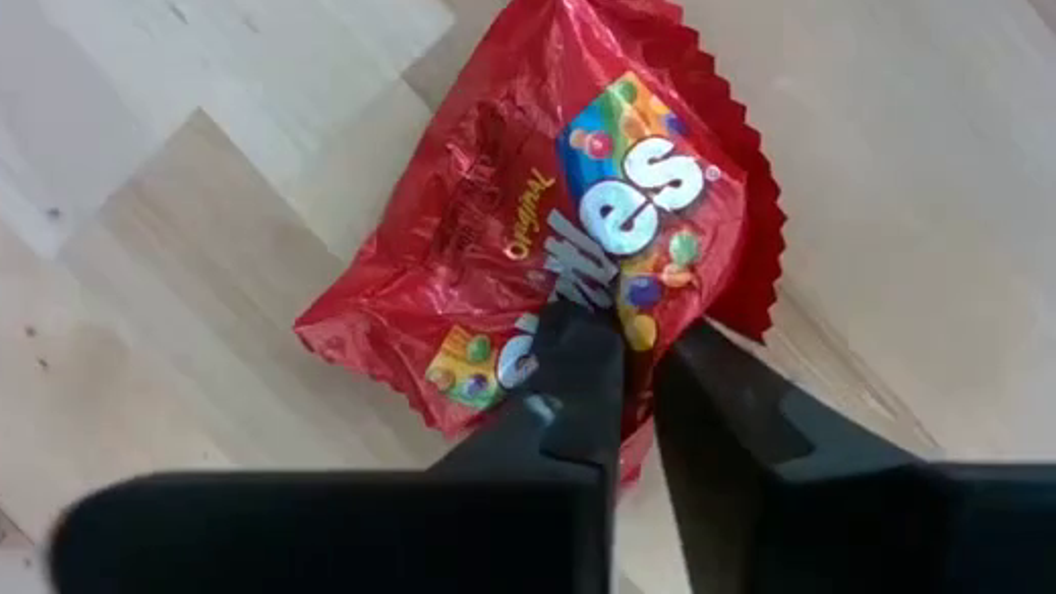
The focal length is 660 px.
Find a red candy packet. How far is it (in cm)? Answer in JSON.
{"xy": [584, 194], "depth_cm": 9.4}
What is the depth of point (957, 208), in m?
0.108
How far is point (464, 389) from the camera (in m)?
0.106
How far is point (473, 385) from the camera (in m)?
0.106
